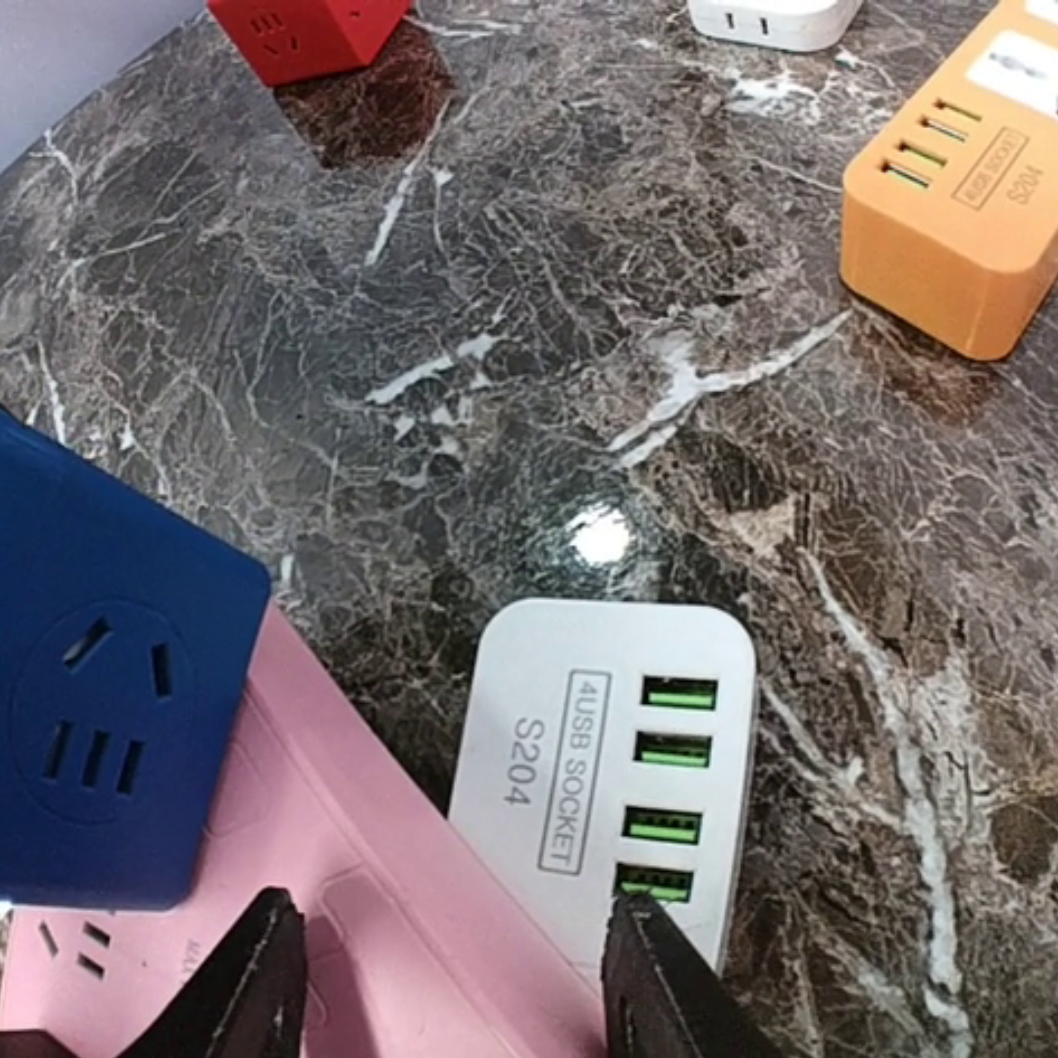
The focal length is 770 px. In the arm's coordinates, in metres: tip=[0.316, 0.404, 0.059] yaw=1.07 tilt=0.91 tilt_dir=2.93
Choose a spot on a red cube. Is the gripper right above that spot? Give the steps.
Red cube: pixel (309, 34)
Going straight down, the gripper lands at: (457, 927)
Error right in the image ~ -0.078 m
Error up in the image ~ 0.318 m
Image right, in the arm's axes = (cos(yaw), sin(yaw)) = (cos(1.07), sin(1.07)) = (0.480, 0.877)
Image up, in the arm's axes = (-sin(yaw), cos(yaw)) = (-0.877, 0.480)
Move = error right * image right + error up * image up = -0.078 * (0.480, 0.877) + 0.318 * (-0.877, 0.480) = (-0.316, 0.084) m
New position = tip + move = (0.316, 0.404) + (-0.316, 0.084) = (0.000, 0.488) m
Distance to move = sqrt((-0.316)**2 + 0.084**2) = 0.327 m
Lined up (within 0.02 m)? 0.327 >= 0.02, so no
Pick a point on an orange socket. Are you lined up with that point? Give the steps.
Orange socket: pixel (992, 168)
Going straight down, the gripper lands at: (457, 927)
Error right in the image ~ 0.121 m
Error up in the image ~ 0.138 m
Image right, in the arm's axes = (cos(yaw), sin(yaw)) = (cos(1.07), sin(1.07)) = (0.480, 0.877)
Image up, in the arm's axes = (-sin(yaw), cos(yaw)) = (-0.877, 0.480)
Move = error right * image right + error up * image up = 0.121 * (0.480, 0.877) + 0.138 * (-0.877, 0.480) = (-0.063, 0.172) m
New position = tip + move = (0.316, 0.404) + (-0.063, 0.172) = (0.253, 0.576) m
Distance to move = sqrt((-0.063)**2 + 0.172**2) = 0.183 m
Lined up (within 0.02 m)? 0.183 >= 0.02, so no
